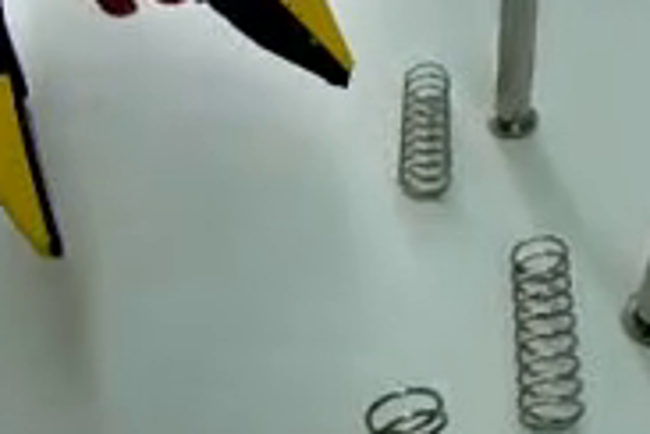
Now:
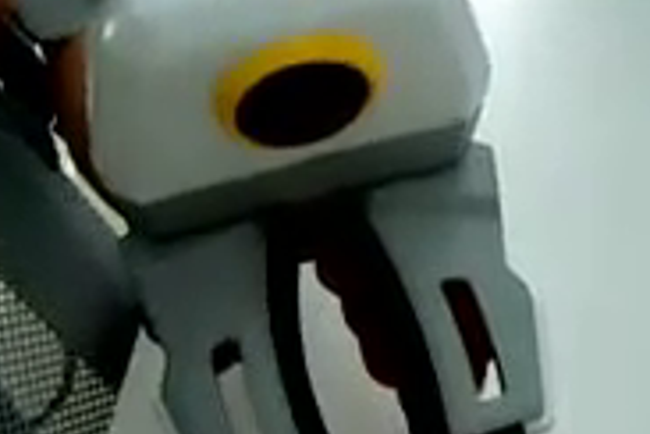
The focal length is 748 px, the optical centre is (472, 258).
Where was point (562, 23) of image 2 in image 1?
out of view
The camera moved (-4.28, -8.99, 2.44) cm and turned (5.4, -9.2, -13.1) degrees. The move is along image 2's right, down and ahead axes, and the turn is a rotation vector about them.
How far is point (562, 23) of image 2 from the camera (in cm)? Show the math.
In image 1: out of view, so can't triangulate
Depth ~ 43.3 cm
